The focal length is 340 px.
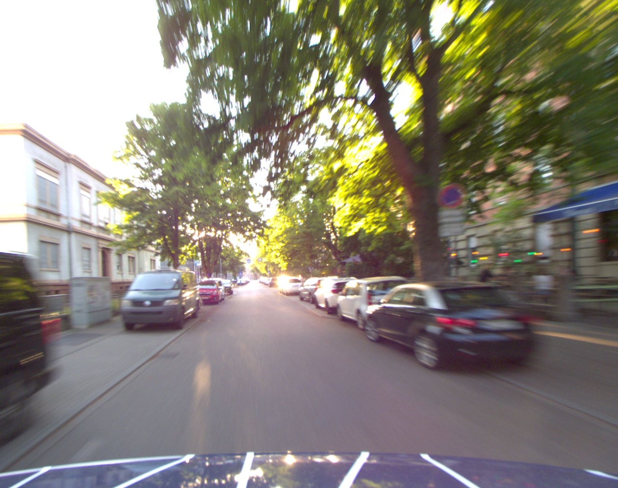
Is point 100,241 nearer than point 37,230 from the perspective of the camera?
No

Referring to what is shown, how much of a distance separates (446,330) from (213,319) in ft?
33.0

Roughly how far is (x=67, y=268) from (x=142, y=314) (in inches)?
578

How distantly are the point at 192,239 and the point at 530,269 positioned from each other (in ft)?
76.5

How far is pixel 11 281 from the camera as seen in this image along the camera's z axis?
10.1 ft

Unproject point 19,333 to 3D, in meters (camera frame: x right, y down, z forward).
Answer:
(-3.08, 0.93, 3.03)

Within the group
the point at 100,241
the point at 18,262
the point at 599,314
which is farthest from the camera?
the point at 100,241

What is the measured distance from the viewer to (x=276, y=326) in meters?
11.2

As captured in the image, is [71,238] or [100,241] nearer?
[71,238]

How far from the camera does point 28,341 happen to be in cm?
317

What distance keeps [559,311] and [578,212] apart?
674 cm

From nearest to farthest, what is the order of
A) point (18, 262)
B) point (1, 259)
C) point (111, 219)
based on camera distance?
1. point (1, 259)
2. point (18, 262)
3. point (111, 219)

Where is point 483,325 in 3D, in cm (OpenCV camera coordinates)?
(250, 124, 547)

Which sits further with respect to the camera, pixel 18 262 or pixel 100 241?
pixel 100 241

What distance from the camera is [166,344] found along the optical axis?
831cm

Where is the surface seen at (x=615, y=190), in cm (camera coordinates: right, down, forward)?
(1150, -189, 1576)

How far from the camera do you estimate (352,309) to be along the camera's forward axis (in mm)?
10574

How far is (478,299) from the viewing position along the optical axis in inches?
231

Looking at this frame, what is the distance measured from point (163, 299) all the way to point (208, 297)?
982cm

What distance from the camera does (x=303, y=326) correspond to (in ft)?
37.0

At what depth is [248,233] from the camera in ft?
93.9

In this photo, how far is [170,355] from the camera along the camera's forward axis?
23.2ft

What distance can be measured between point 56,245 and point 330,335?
1851 centimetres
